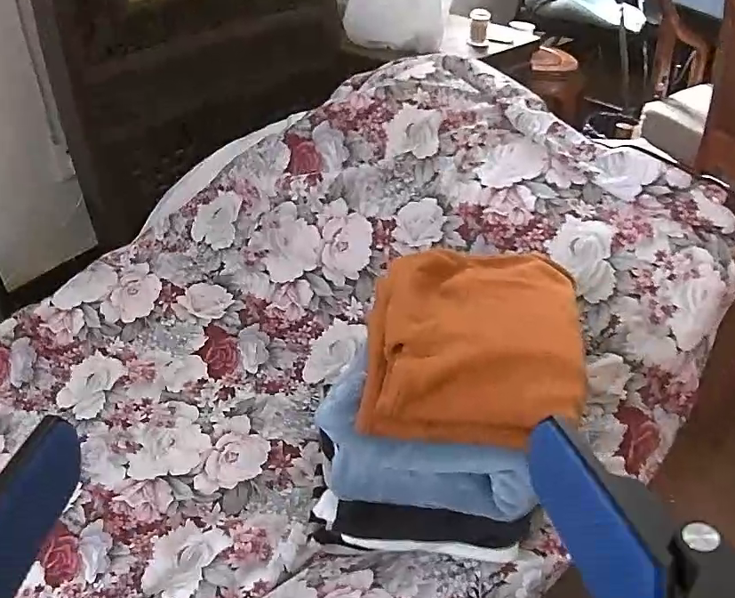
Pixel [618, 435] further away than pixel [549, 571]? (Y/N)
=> Y.
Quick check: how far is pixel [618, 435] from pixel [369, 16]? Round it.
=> The distance is about 95cm.
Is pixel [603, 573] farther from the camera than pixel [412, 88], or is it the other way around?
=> The more distant is pixel [412, 88].
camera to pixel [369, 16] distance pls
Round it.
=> That's 106cm.
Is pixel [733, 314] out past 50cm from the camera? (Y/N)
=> Y.
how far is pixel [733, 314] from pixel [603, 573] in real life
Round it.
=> roughly 114cm
